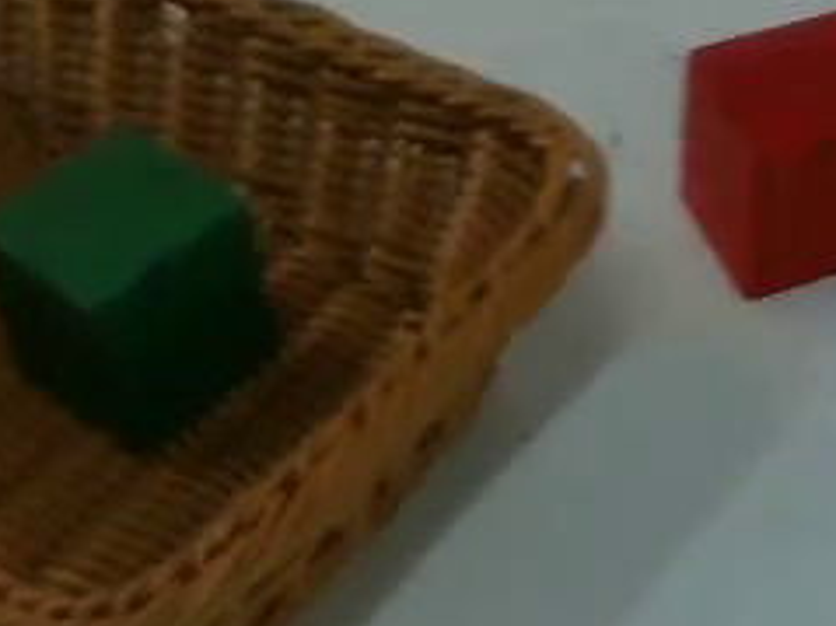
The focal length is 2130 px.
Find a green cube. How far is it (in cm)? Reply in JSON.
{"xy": [120, 257], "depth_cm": 49.7}
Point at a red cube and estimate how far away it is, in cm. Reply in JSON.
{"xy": [806, 124], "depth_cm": 53.5}
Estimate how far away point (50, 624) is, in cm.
42.1
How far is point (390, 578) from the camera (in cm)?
50.8
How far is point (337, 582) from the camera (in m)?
0.51
